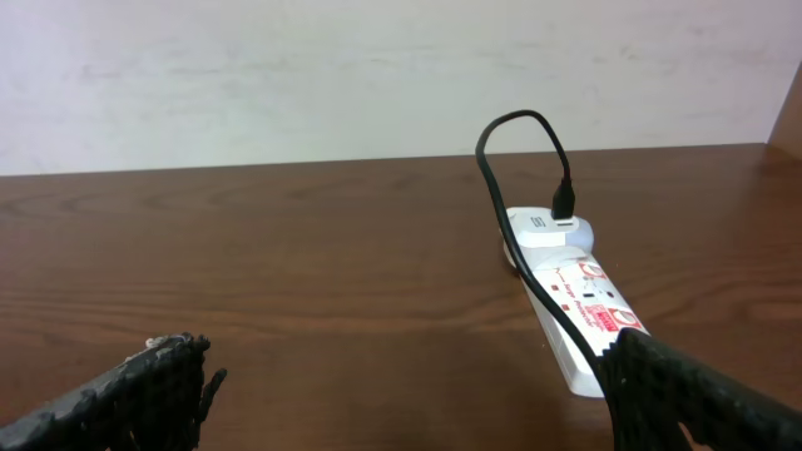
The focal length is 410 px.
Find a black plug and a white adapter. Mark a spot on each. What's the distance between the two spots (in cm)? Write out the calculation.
Black plug: pixel (564, 196), depth ~ 33.9 cm
White adapter: pixel (555, 242), depth ~ 32.6 cm
Gap in the image plane ~ 4.0 cm
Depth gap = 33.9 - 32.6 = 1.3 cm
Total distance = sqrt(gap in the image plane**2 + depth gap**2) = sqrt(4.0**2 + 1.3**2) = 4.2 cm
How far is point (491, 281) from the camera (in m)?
0.369
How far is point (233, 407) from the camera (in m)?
0.272
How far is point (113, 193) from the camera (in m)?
0.560
